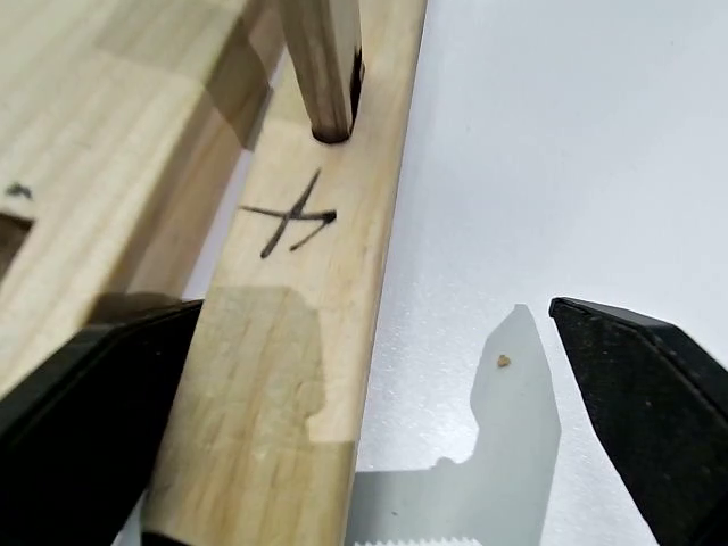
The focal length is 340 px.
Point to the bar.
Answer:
(283, 375)

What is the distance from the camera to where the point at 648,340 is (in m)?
0.068

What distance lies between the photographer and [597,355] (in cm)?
8.3

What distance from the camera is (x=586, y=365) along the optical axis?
88mm

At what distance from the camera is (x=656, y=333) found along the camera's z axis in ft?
0.224
